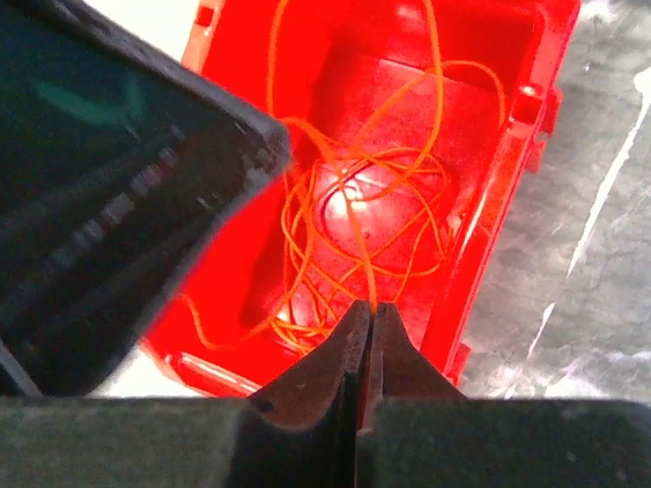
what is distance of the spot at pixel x=295, y=386 to the camera
Answer in centimeters. Answer in JSON. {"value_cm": 8.5}
The spot at pixel x=109, y=317 — depth in centimeters? Answer in JSON. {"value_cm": 9.4}
Checking: how far is the spot at pixel x=44, y=178 from my camera right now in centimeters? Answer in JSON. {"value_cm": 8.6}
